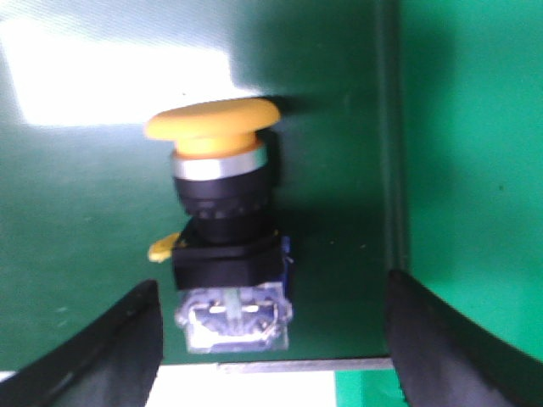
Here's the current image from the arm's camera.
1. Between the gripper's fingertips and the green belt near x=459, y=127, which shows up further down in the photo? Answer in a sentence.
The gripper's fingertips are further down in the photo.
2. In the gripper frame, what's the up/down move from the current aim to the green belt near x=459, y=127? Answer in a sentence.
In the eye-in-hand camera, the up/down gap between the gripper's aim and the green belt near x=459, y=127 is 0.029 m up.
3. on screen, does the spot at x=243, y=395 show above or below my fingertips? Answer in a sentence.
The spot at x=243, y=395 appears below the fingertips in the picture.
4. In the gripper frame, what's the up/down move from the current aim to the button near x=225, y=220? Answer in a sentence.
In the eye-in-hand camera, the up/down gap between the gripper's aim and the button near x=225, y=220 is 0.019 m up.
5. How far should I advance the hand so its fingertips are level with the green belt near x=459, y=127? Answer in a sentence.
The axial distance from the jaws to the green belt near x=459, y=127 is 0.105 m.
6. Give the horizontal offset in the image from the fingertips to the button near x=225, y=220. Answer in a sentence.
The horizontal offset in the image from the tool tip to the button near x=225, y=220 is 0.016 m left.
